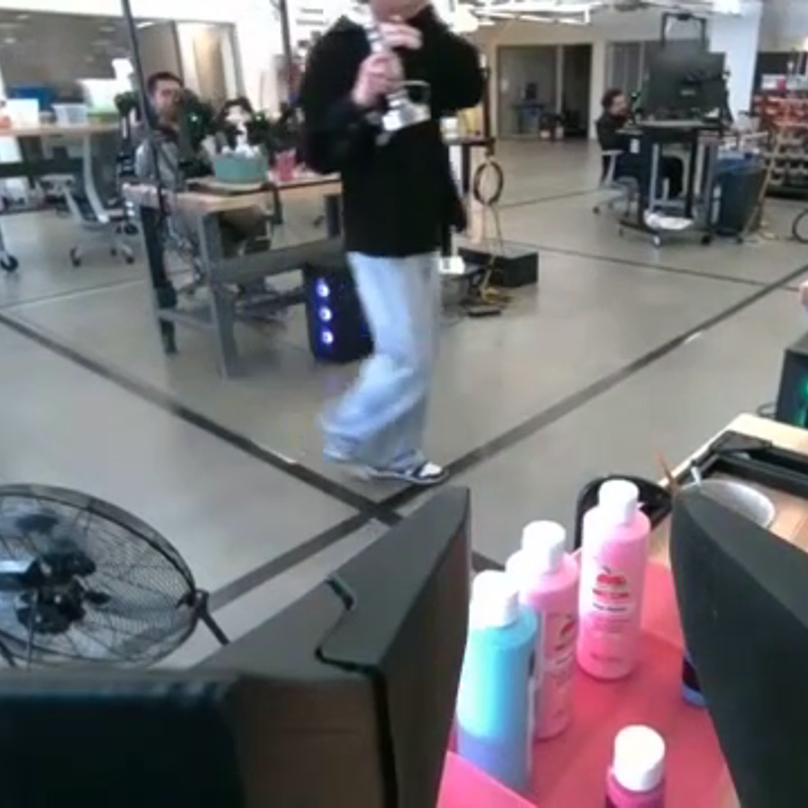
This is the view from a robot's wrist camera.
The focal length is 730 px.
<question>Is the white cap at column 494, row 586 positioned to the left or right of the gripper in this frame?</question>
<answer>left</answer>
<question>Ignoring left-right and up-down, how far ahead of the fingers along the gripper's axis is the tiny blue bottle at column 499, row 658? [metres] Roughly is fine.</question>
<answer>0.25</answer>
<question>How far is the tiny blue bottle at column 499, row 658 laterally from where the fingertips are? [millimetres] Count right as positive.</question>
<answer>-16</answer>
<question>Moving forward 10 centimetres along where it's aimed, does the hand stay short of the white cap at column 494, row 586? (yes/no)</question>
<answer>Yes.</answer>
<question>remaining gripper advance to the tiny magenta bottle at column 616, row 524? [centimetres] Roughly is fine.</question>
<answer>37</answer>
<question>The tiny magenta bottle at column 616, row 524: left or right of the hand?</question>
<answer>right</answer>
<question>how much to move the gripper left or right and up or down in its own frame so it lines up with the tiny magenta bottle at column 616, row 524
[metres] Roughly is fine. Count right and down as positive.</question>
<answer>(0.07, 0.20)</answer>
